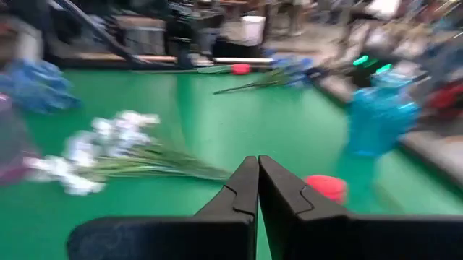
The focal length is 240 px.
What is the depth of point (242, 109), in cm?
50.0
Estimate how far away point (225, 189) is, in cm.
7.1
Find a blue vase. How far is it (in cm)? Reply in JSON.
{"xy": [383, 113], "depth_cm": 33.6}
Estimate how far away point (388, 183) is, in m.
0.330
